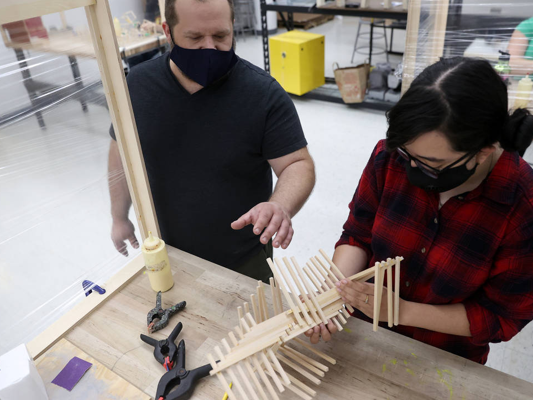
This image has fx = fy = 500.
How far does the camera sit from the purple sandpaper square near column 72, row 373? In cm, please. 95.2 cm.
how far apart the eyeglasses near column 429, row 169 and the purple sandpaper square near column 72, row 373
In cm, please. That's roughly 78.9 cm.
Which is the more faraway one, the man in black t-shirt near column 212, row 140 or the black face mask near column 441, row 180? The man in black t-shirt sits farther back.
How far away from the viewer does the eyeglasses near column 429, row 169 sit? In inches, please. Roughly 37.6 in from the viewpoint.
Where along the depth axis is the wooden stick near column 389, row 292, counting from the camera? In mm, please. Maybe 936 mm.
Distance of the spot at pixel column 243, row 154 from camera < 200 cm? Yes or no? yes
